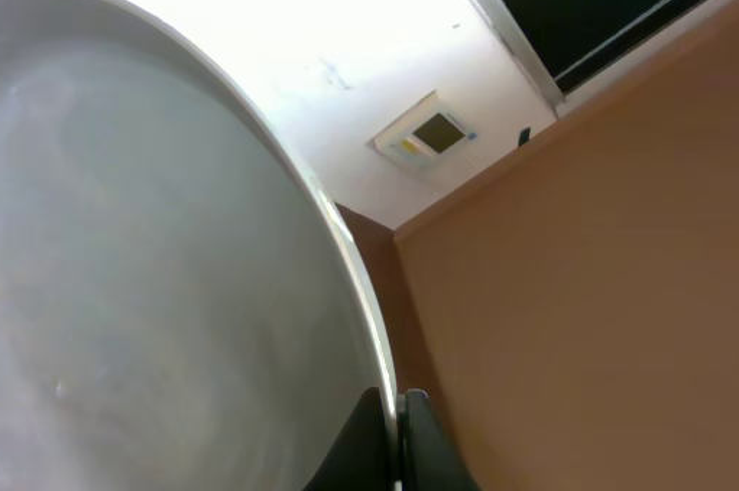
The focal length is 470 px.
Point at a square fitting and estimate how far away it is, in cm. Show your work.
Position in the image: (430, 132)
Edges: (392, 160), (454, 113)
Apparent size = √((454 − 392)² + (160 − 113)²) = 78 px
Real size ≈ 12.1 cm
Distance = focal length × real size / apparent size = 470 × 12.1 / 78 = 72.9 cm
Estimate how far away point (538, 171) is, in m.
0.816
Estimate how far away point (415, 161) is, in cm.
77.4
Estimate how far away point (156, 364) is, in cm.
12.7
